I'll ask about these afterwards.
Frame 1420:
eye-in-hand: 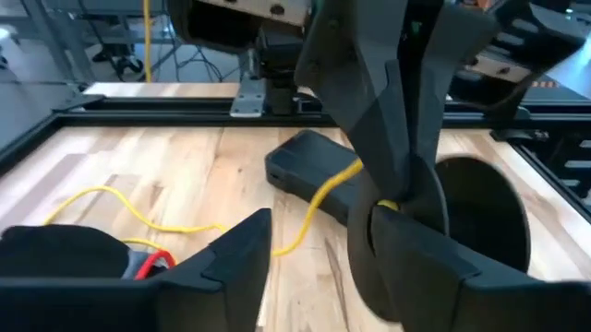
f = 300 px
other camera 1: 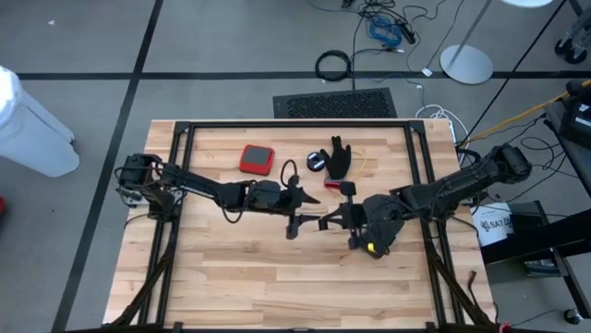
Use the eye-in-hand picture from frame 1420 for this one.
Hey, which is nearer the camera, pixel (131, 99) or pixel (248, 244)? Pretty sure it's pixel (248, 244).
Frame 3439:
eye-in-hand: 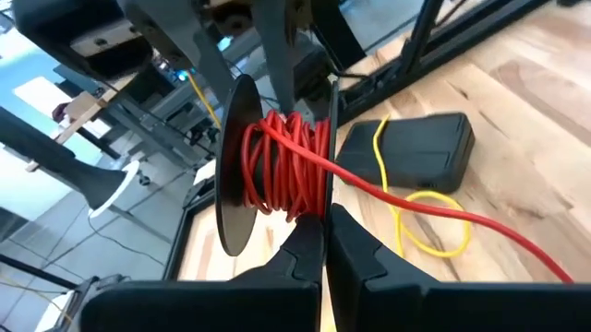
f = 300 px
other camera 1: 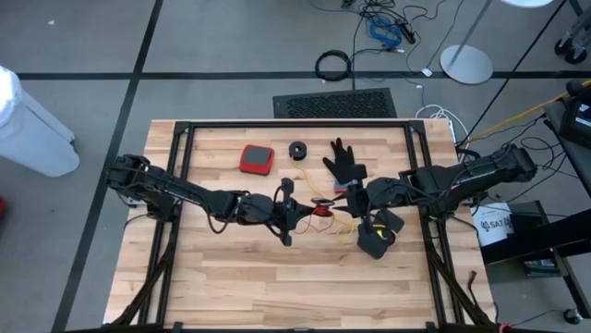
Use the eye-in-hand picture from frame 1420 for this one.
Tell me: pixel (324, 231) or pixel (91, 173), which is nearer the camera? That would be pixel (324, 231).
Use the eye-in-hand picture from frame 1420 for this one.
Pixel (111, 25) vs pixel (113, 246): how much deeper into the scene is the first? That's about 1.921 m.
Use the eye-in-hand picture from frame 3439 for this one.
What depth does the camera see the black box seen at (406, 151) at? Around 0.346 m.
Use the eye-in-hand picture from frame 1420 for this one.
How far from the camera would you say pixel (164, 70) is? Pixel (164, 70) sits about 2.499 m away.
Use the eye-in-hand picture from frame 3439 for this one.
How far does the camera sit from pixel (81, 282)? That's 2.495 m.
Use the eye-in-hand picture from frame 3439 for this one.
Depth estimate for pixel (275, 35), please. About 0.134 m from the camera.
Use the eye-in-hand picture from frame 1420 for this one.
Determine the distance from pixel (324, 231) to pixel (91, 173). I'd say 0.324 m.
